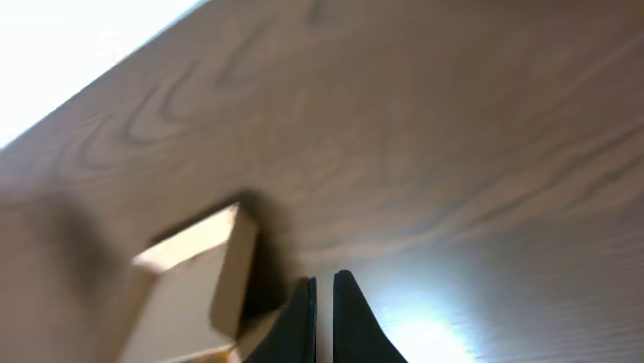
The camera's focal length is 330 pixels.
Going straight from the container seen at (x=196, y=287) to the surface at (x=210, y=189) covers 120 mm.
The depth at the surface at (x=575, y=92) is 252 mm.
The distance between the lens and the container seen at (x=196, y=287) is 377 mm.
Between the surface at (x=446, y=199) and the surface at (x=182, y=198), the distance is 331 mm.
